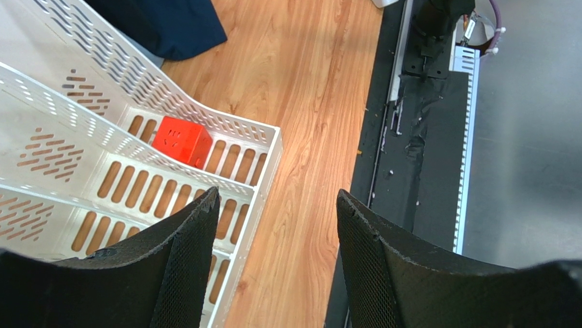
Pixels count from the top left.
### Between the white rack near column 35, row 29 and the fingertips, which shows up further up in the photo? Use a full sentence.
The white rack near column 35, row 29 is further up in the photo.

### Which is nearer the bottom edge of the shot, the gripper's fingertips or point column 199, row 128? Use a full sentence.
The gripper's fingertips are nearer the bottom of the shot than point column 199, row 128.

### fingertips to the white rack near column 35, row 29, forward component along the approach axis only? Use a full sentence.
The approach-axis offset between the TCP and the white rack near column 35, row 29 is 8.5 in.

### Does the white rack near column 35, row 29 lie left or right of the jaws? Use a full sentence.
To grasp the white rack near column 35, row 29, the jaws have to slide left.

